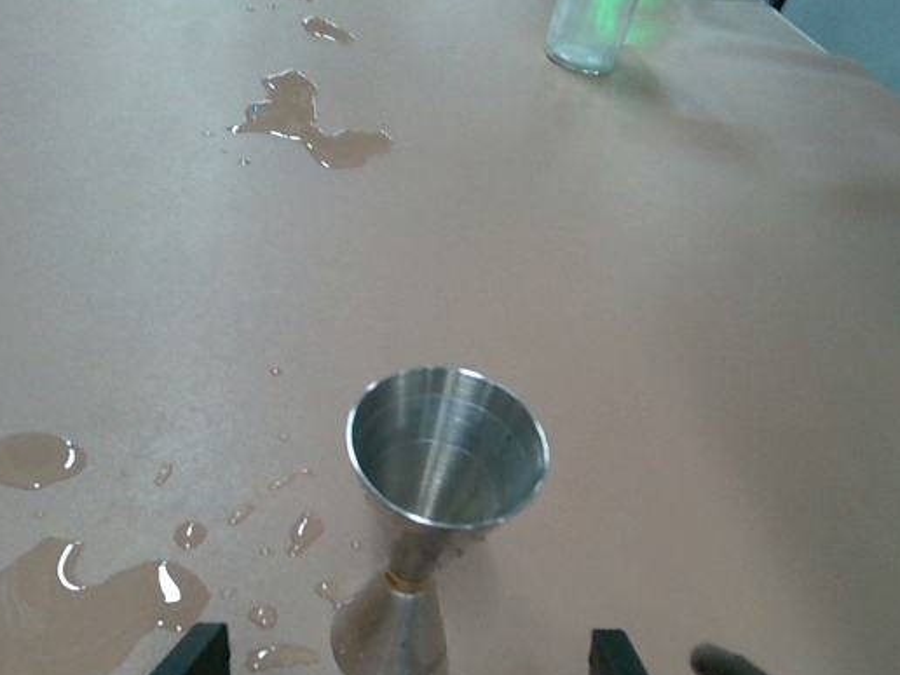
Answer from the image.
shift to point the gripper at the silver jigger at column 449, row 452:
Right 1.0cm and up 5.0cm.
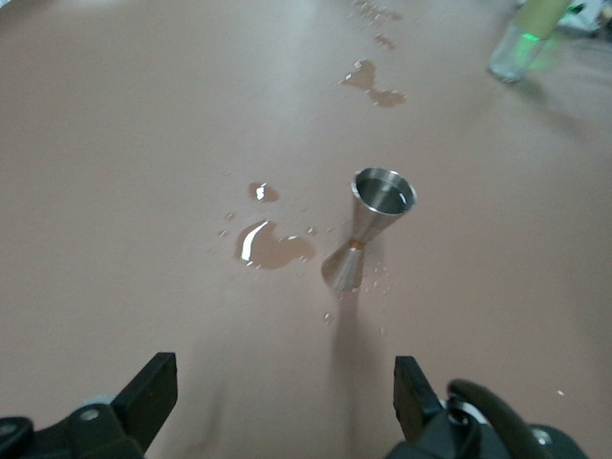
shift to point the gripper at the silver jigger at column 383, row 196:
Right 6.9cm and up 8.0cm.
